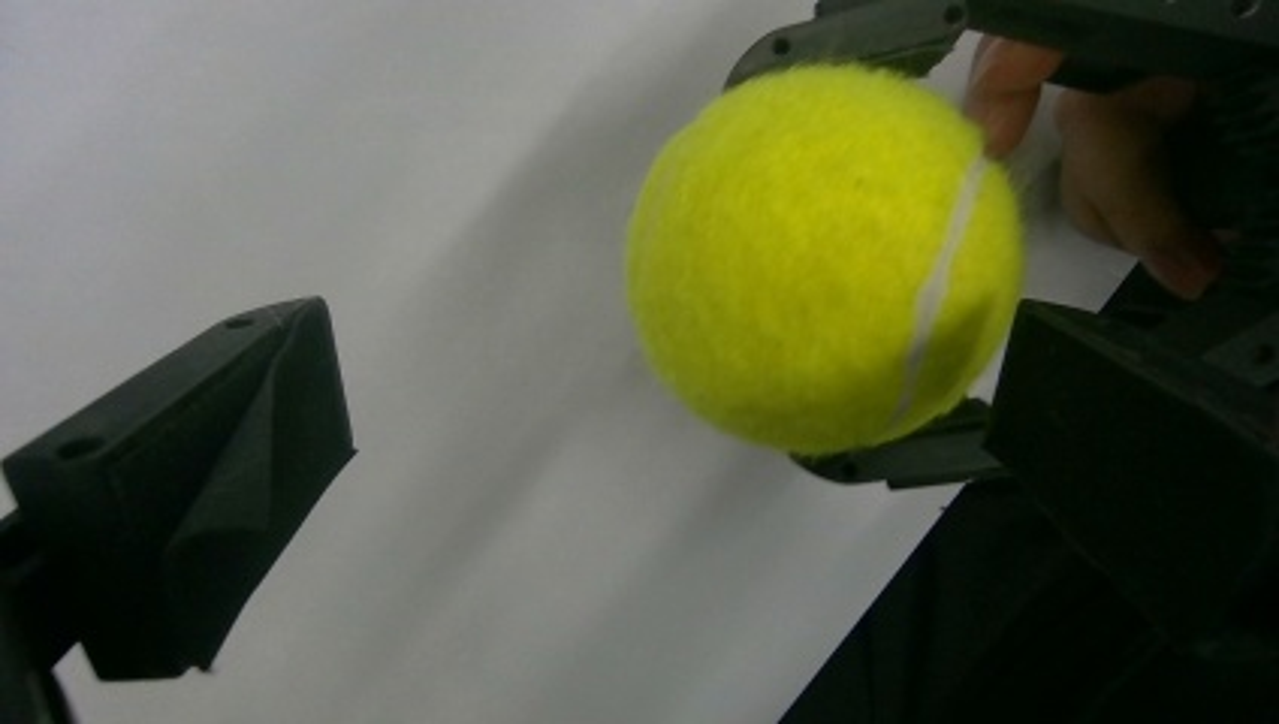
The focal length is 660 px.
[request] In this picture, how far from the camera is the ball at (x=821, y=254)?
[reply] It's 94 millimeters away.
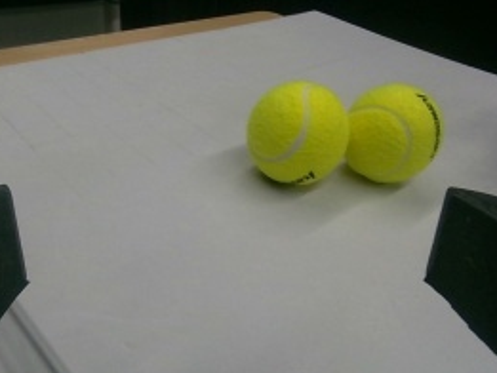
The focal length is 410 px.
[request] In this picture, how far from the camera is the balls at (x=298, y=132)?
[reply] It's 245 millimeters away.
